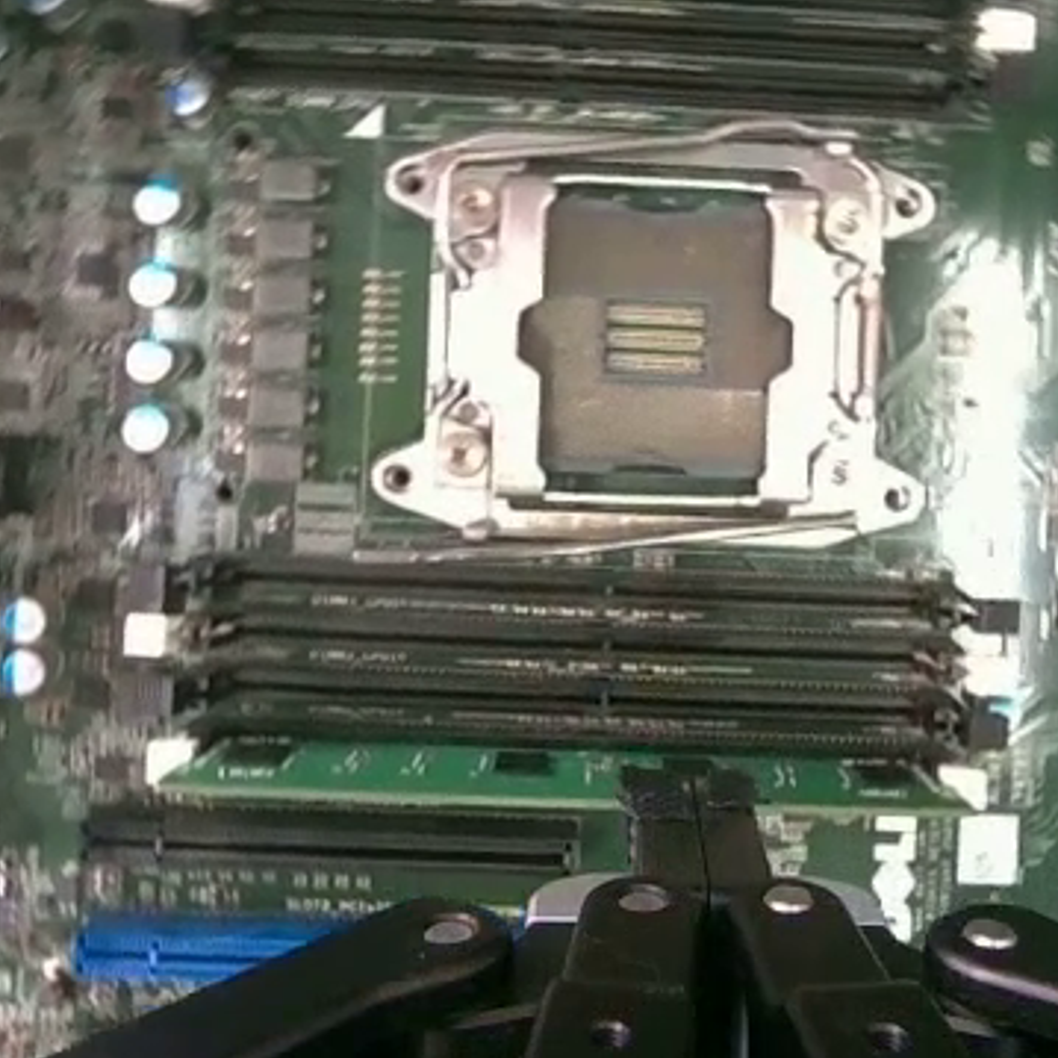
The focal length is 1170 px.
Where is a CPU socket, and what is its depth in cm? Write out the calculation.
Pixel: (652, 340)
Edge pixels: (431, 324), (879, 342)
Size in the image = sqrt((879 - 431)^2 + (342 - 324)^2) = 448 px
Physical size ≈ 8.4 cm
Distance from the camera = focal length * physical size / size in the image = 1170 * 8.4 / 448 = 21.9 cm
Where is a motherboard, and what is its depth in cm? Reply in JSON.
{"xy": [508, 331], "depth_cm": 21.3}
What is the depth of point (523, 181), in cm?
21.3
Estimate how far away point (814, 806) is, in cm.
20.0
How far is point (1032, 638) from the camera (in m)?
0.222
